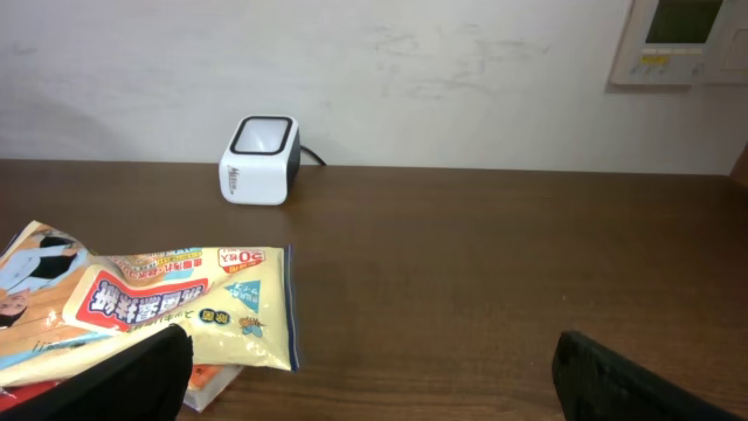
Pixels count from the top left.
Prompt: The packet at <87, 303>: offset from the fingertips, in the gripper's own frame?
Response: Left 19.0 centimetres, then down 9.1 centimetres, then forward 12.9 centimetres

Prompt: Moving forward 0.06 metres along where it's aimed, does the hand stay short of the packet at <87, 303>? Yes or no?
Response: Yes

